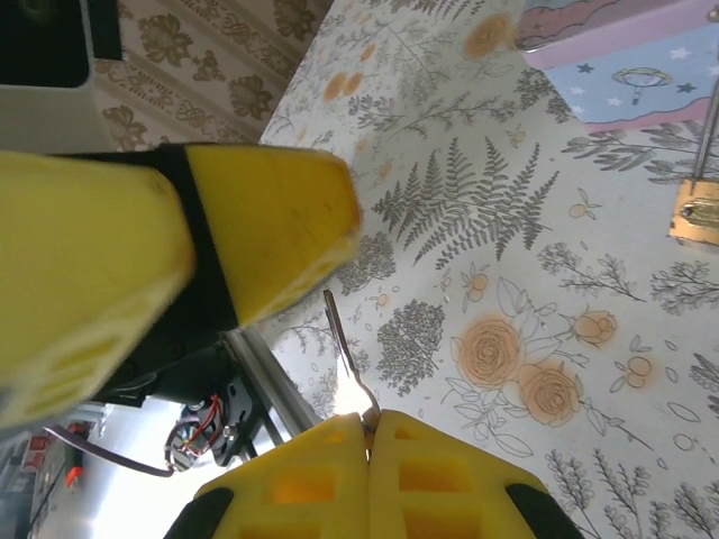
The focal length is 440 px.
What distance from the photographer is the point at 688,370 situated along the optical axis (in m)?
0.176

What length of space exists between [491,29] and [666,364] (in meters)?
0.281

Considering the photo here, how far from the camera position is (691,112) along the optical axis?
8.14 inches

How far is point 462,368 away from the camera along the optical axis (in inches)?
9.95

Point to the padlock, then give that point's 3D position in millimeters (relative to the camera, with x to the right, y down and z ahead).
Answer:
[694, 213], at (137, -23, 179)

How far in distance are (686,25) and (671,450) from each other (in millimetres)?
163

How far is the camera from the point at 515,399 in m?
0.224

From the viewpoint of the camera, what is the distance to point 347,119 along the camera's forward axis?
0.463 m

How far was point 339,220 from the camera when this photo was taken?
9.8 centimetres

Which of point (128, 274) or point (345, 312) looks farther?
point (345, 312)

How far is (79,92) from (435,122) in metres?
0.274

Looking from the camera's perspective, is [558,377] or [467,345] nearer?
[558,377]

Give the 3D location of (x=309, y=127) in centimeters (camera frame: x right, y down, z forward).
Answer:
(-6.4, -17.0, 52.6)

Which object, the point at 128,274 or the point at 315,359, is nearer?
the point at 128,274

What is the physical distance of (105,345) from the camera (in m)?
0.068

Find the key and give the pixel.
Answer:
(346, 359)

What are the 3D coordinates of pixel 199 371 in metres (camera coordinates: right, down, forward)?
(-0.157, 0.098, 0.420)

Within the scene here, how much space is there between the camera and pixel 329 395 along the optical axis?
1.076 feet
